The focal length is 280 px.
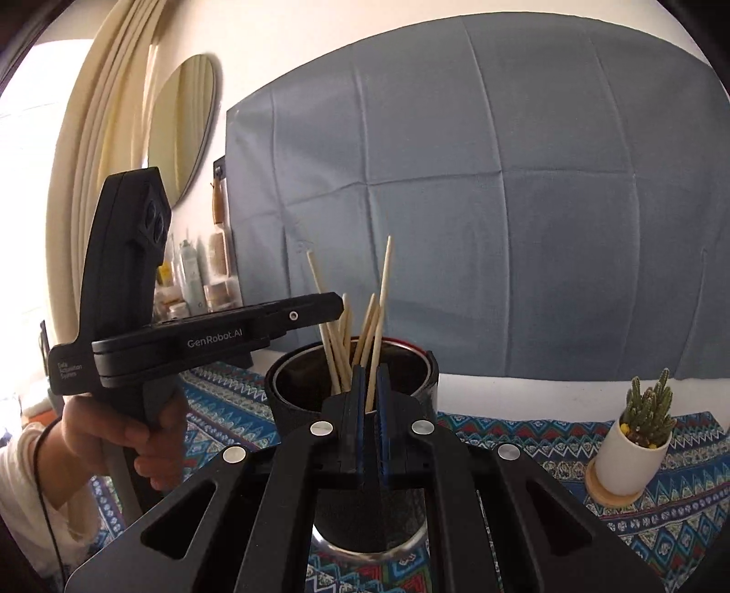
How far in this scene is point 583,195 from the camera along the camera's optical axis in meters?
0.269

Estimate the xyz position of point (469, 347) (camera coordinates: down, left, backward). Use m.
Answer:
(0.068, -0.163, -0.409)

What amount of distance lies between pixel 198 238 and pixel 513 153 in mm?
777

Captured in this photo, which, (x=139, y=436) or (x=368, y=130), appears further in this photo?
(x=368, y=130)

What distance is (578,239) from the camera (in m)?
0.289

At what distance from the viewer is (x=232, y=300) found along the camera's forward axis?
65.2 centimetres

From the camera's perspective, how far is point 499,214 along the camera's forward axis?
13.27 inches

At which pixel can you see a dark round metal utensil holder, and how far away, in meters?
(292, 388), 0.185 meters

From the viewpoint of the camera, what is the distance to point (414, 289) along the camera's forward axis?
428mm

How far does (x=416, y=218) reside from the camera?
39.6 cm

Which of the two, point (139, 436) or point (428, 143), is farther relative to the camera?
point (428, 143)

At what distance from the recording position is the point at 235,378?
0.494 m

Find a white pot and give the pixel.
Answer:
(639, 434)

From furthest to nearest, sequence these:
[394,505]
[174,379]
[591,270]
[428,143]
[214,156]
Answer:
[214,156] > [428,143] > [591,270] > [394,505] > [174,379]

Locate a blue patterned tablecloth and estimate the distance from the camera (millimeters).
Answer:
[525,438], 268 millimeters

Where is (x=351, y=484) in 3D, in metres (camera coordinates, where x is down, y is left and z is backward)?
(0.050, 0.003, -0.066)

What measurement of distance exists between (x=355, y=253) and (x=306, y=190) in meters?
0.154

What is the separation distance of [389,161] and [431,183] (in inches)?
3.05

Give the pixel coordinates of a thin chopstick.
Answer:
(383, 301)

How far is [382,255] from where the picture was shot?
43.8cm

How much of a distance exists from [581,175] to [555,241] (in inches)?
4.15
